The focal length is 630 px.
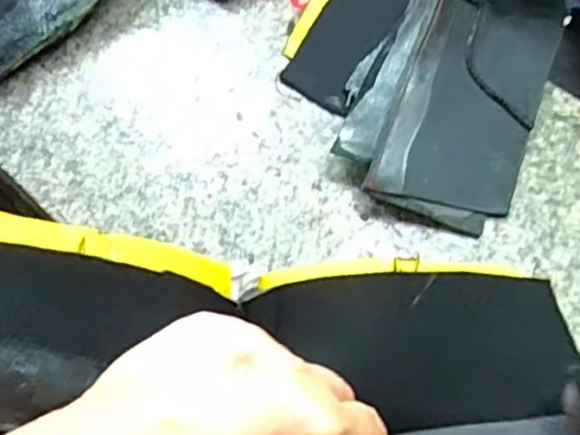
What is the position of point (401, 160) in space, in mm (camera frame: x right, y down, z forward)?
(58, -30, 342)

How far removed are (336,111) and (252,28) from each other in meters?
0.082

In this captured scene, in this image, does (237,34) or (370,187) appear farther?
(237,34)

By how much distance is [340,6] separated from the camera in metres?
0.406

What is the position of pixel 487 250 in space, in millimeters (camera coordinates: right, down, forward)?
(103, 18, 340)

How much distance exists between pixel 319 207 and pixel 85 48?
17.8 centimetres

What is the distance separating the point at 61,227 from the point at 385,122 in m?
0.187

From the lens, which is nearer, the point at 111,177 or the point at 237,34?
the point at 111,177

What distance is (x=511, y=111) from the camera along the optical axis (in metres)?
0.371

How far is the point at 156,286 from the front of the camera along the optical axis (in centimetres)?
24.4

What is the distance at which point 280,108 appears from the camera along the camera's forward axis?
37.4cm

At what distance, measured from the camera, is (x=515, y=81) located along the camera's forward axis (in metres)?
0.379

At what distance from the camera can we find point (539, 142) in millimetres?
380

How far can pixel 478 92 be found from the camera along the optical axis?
36.8 cm

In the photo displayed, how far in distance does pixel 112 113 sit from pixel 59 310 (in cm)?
17.0

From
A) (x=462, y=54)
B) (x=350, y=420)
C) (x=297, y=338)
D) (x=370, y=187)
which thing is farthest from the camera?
(x=462, y=54)

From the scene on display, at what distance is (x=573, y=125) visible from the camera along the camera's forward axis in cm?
38.9

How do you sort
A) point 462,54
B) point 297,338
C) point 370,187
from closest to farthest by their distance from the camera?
point 297,338
point 370,187
point 462,54

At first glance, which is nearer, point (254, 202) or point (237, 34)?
point (254, 202)

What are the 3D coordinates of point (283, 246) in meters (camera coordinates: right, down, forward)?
(-0.004, 0.015, 0.328)

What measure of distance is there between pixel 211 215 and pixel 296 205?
0.047 meters

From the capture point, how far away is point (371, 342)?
0.931ft

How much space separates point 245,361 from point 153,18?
27.2 cm
